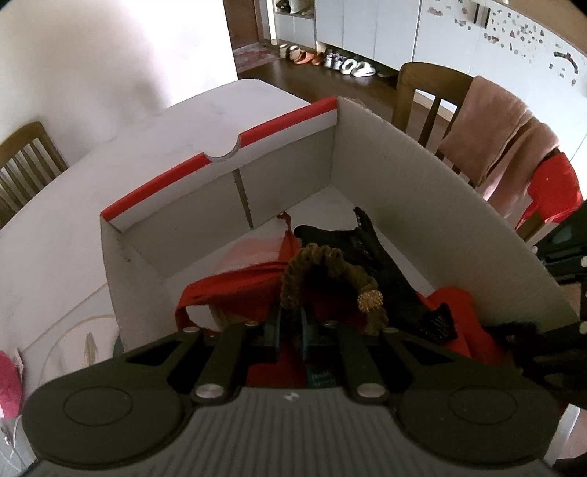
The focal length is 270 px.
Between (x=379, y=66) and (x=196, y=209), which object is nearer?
(x=196, y=209)

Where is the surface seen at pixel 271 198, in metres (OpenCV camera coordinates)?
(-0.018, -0.042, 0.250)

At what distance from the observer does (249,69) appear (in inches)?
82.47

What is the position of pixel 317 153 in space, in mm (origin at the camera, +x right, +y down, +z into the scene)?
(24, -83, 241)

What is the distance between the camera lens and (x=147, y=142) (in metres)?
0.367

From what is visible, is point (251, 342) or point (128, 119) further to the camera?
point (128, 119)

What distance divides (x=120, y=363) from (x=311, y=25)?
105.38 inches

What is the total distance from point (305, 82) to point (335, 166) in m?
2.000

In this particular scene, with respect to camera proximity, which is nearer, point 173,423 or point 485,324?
point 173,423

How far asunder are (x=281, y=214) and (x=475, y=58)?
167.8 cm

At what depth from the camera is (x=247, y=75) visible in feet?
6.654

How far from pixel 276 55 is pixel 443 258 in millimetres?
2712

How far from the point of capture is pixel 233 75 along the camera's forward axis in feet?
3.562

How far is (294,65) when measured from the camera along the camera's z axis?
207.6 centimetres

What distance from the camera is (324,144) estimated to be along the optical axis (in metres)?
0.236

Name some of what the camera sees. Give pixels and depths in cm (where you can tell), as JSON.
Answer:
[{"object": "pink towel", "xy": [503, 135], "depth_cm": 37.2}, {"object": "brown braided rope ring", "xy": [330, 264]}, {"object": "white table", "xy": [109, 191], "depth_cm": 31.9}, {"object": "white cardboard box", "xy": [421, 146]}, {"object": "wooden chair", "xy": [421, 84], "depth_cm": 46.3}]

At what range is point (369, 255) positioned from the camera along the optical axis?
19.9 centimetres

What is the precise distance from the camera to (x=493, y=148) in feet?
1.322
